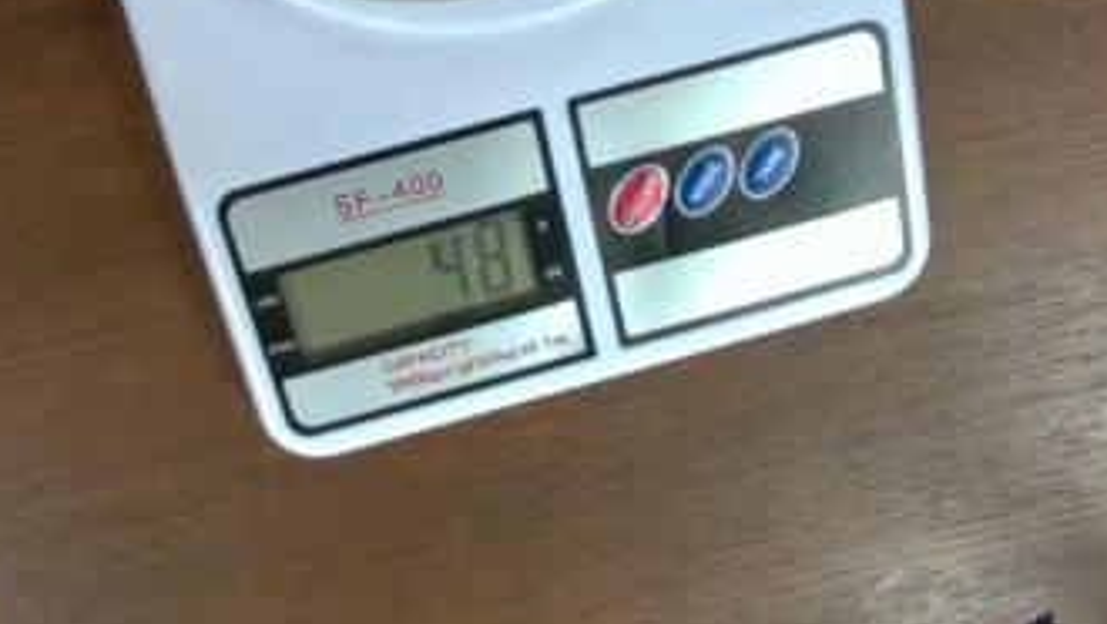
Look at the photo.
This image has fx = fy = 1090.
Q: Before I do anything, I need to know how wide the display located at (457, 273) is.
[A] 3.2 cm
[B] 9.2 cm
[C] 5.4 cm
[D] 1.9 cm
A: [D] 1.9 cm
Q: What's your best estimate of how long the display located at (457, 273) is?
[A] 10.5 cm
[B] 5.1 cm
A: [B] 5.1 cm
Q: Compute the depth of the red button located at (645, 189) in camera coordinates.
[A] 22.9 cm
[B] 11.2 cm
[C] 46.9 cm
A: [A] 22.9 cm
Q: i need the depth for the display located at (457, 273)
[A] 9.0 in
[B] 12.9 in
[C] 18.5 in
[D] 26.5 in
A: [A] 9.0 in
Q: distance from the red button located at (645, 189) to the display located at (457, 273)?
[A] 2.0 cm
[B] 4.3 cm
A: [B] 4.3 cm
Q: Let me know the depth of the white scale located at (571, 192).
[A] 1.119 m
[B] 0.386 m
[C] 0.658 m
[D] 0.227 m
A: [D] 0.227 m
